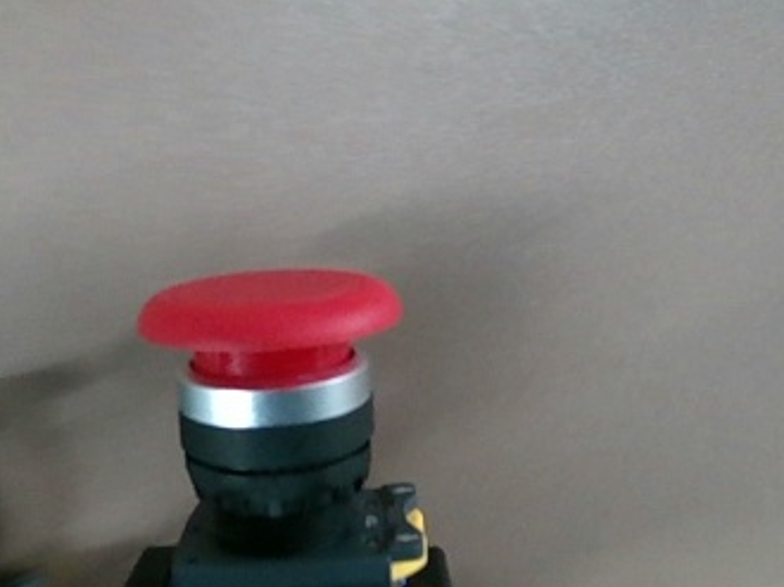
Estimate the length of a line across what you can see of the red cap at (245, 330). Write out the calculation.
Real size ≈ 3.6 cm
Opposite edges: (143, 335), (393, 323)
Apparent size = √((393 - 143)² + (335 - 323)²) = 250 px
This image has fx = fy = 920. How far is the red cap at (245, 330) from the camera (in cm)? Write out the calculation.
Distance from the camera = focal length · real size / apparent size = 920 · 3.6 / 250 = 13.2 cm
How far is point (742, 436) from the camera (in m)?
0.173
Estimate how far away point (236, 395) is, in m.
0.126
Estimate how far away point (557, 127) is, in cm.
16.6
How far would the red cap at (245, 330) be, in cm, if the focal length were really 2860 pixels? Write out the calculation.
Distance from the camera = focal length · real size / apparent size = 2860 · 3.6 / 250 = 41.2 cm
